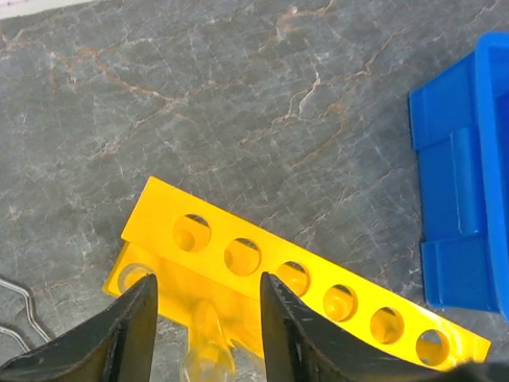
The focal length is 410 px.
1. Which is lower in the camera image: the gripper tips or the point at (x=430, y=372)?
the point at (x=430, y=372)
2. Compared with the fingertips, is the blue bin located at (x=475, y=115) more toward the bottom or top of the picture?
top
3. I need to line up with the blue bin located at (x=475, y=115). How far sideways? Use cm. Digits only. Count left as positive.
-18.1
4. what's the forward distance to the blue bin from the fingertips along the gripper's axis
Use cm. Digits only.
15.8
